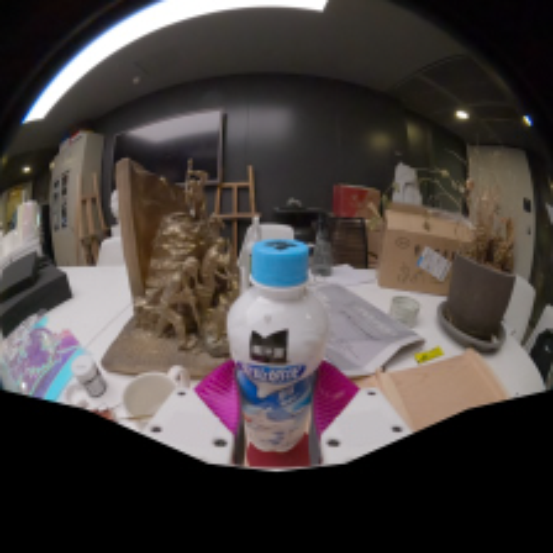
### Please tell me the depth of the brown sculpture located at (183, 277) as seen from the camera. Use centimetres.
33.7 centimetres

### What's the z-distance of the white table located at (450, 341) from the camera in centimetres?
38.4 centimetres

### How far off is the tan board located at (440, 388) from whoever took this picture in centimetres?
25.8 centimetres

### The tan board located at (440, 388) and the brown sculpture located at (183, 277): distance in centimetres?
50.1 centimetres

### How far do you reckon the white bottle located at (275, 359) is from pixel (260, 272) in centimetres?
3.9 centimetres

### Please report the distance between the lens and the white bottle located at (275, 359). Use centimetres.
9.2 centimetres

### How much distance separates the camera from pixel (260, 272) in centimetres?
9.3 centimetres

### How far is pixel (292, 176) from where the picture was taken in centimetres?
210.5 centimetres

